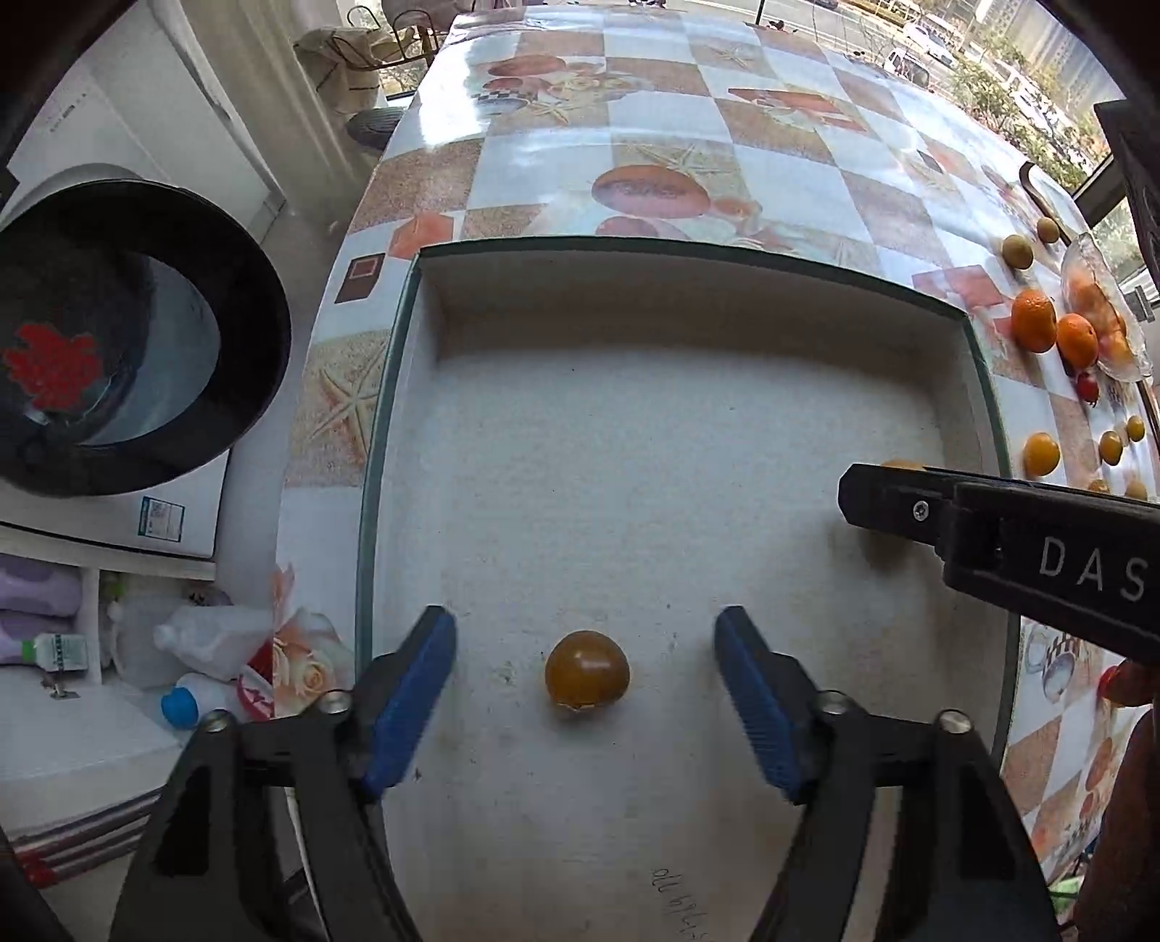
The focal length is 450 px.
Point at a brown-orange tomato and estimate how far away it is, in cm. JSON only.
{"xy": [588, 669], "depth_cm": 10.8}
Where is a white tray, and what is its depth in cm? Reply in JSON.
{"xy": [653, 464], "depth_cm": 13.9}
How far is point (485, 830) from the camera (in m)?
0.12
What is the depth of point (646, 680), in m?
0.12
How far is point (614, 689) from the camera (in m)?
0.11
